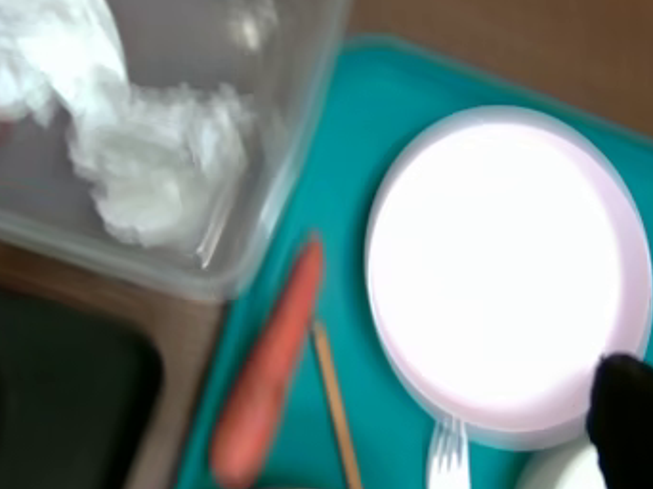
Which direction, left or right, aligns the end effector with the fork seen at (449,444)?

Aligning the TCP with the fork seen at (449,444) requires a shift to the right.

How far forward along the gripper's pointing direction does the fork seen at (449,444) sit relative to the gripper's fingertips?

Along the gripper's pointing direction, the fork seen at (449,444) lies ahead of the fingertips by 17.4 centimetres.

Operator here: in the gripper camera, should I jog up or down to aim at the fork seen at (449,444)?

In the wrist camera frame, the gripper points at the fork seen at (449,444) by going down.

